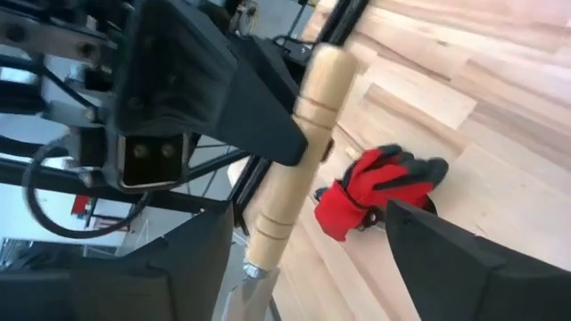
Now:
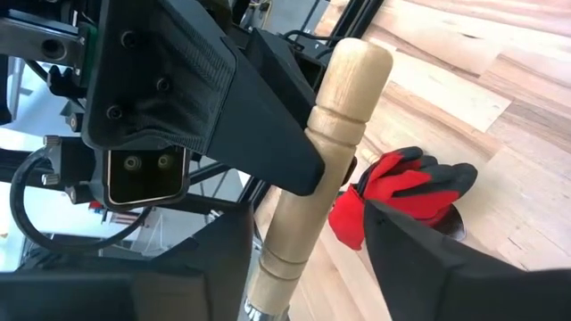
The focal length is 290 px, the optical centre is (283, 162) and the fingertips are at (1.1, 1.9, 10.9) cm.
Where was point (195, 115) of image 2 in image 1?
[203, 105]
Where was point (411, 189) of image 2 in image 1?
[390, 182]
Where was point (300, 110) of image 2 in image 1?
[287, 99]
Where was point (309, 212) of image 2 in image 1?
[296, 181]
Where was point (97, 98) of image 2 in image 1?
[124, 91]
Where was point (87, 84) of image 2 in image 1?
[114, 79]
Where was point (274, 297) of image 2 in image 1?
[267, 254]
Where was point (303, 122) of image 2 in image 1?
[290, 109]
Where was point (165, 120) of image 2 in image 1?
[178, 109]
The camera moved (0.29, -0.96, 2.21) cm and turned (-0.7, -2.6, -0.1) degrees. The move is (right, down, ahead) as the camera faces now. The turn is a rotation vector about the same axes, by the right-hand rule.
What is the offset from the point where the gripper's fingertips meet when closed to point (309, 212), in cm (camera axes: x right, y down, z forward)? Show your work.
In image 1: (296, 181)
Lens distortion: small
Corrected for the turn = (296, 181) rotated by (0.7, 2.6, 0.1) degrees = (309, 178)
Disparity in y = 178 - 212 = -34 px
Pixels from centre = 178 - 162 = 16 px
Depth = (focal length * move down - pixels from centre * move ahead) / disparity = (290 * (-0.96) - 16 * 2.21) / (-34) = (-278.4 - 35.36) / (-34) = -313.76 / (-34) = 9.2 cm
Right of the camera = (x - centre x) * depth / focal length = (309 - 283) * 9.2 / 290 = 0.8 cm
Down from the camera = (y - centre y) * depth / focal length = (212 - 162) * 9.2 / 290 = 1.6 cm
From the fingertips = (right, down, depth) - fingertips = (0.8, 1.6, 9.2) - (1.1, 1.9, 10.9) = (-0.3, -0.3, -1.7) cm
Between the fingers? yes
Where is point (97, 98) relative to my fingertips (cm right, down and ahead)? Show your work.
In image 1: (124, 91)
Lens distortion: small
Corrected for the turn = (124, 91) rotated by (0.7, 2.6, 0.1) degrees = (140, 89)
Disparity in x = 140 - 97 = 43 px
Pixels from centre = 140 - 283 = -143 px
Depth = (focal length * move right - pixels from centre * move ahead) / disparity = (290 * 0.29 - (-143) * 2.21) / 43 = (84.1 - (-316.03)) / 43 = 400.13 / 43 = 9.3 cm
Right of the camera = (x - centre x) * depth / focal length = (97 - 283) * 9.3 / 290 = -6.0 cm
Down from the camera = (y - centre y) * depth / focal length = (98 - 162) * 9.3 / 290 = -2.1 cm
From the fingertips = (right, down, depth) - fingertips = (-6.0, -2.1, 9.3) - (1.1, 1.9, 10.9) = (-7.1, -4.0, -1.6) cm
Between the fingers? no
